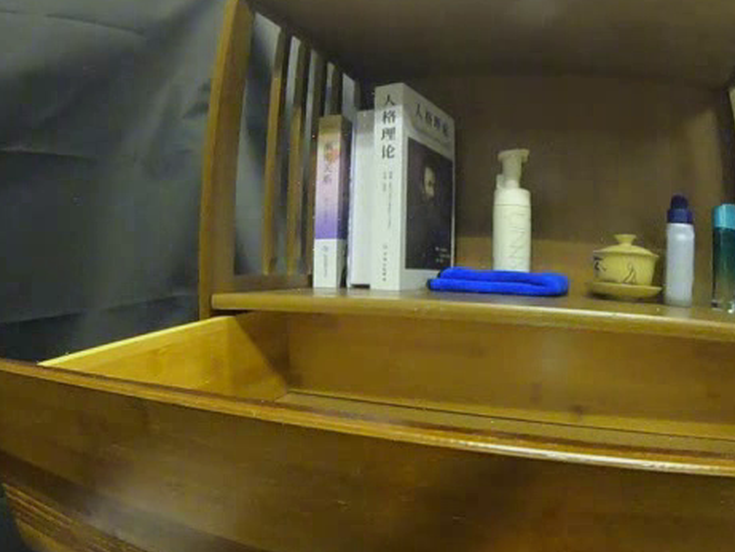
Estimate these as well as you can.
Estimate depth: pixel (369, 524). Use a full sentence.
Measured from the camera, pixel (369, 524) is 129 mm away.
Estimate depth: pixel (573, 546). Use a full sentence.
Measured from the camera, pixel (573, 546) is 107 mm away.
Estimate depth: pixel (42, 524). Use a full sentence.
Measured from the camera, pixel (42, 524) is 204 mm away.
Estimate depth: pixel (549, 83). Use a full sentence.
Measured from the camera, pixel (549, 83) is 677 mm away.
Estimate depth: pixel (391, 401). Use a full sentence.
Measured from the camera, pixel (391, 401) is 474 mm away.
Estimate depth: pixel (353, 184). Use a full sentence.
Measured from the camera, pixel (353, 184) is 590 mm away.
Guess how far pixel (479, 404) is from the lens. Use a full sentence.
From the lens, pixel (479, 404) is about 441 mm away.
